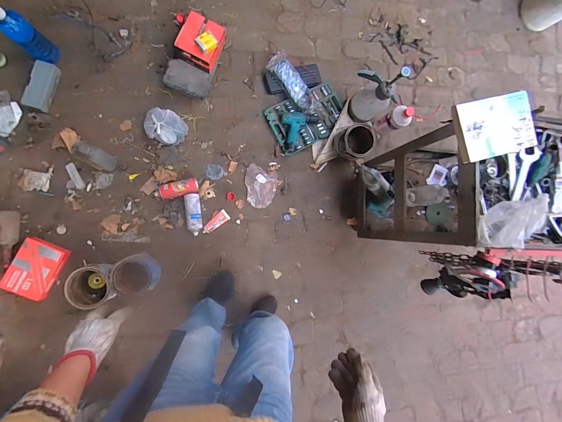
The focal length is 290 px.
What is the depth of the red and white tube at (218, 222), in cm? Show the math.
Endpoints: (202, 231), (227, 213)
Actual size ~ 14.1 cm
Apparent size = sqrt((227 - 202)**2 + (231 - 213)**2) = 31 px
Depth = focal length * actual size / apparent size = 290 * 14.1 / 31 = 131.9 cm
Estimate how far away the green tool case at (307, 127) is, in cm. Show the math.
Endpoints: (274, 136), (342, 103)
Actual size ~ 35.6 cm
Apparent size = sqrt((342 - 274)**2 + (136 - 103)**2) = 76 px
Depth = focal length * actual size / apparent size = 290 * 35.6 / 76 = 135.8 cm
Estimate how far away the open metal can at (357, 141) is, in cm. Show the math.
Endpoints: (333, 141), (376, 141)
Actual size ~ 19.7 cm
Apparent size = 376 - 333 = 43 px
Depth = focal length * actual size / apparent size = 290 * 19.7 / 43 = 132.9 cm
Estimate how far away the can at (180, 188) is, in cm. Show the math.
Endpoints: (158, 194), (198, 184)
Actual size ~ 18.1 cm
Apparent size = sqrt((198 - 158)**2 + (194 - 184)**2) = 41 px
Depth = focal length * actual size / apparent size = 290 * 18.1 / 41 = 128.0 cm
